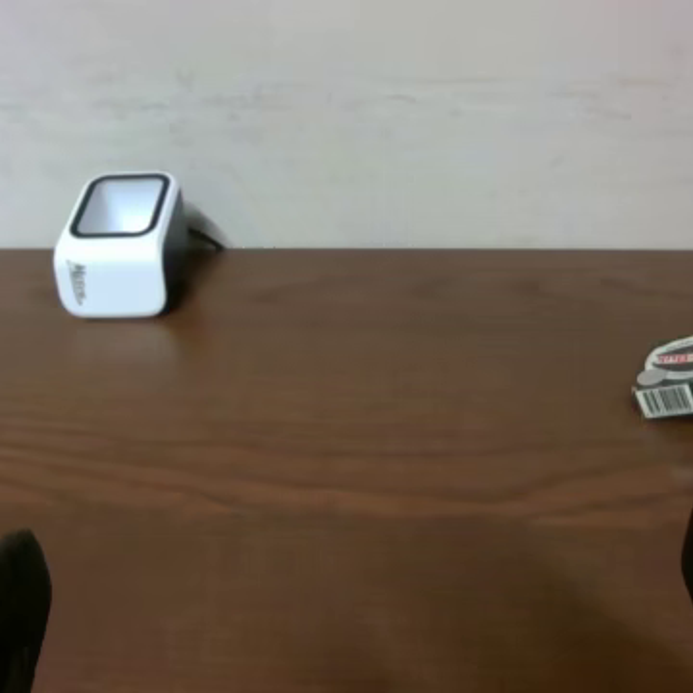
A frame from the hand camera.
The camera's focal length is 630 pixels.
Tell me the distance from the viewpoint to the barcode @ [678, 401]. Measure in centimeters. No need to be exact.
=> 36 centimeters
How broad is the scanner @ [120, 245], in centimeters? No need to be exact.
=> 10 centimeters
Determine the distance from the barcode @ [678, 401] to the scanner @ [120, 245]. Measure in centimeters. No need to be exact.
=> 40 centimeters
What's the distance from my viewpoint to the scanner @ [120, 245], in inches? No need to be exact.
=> 19 inches
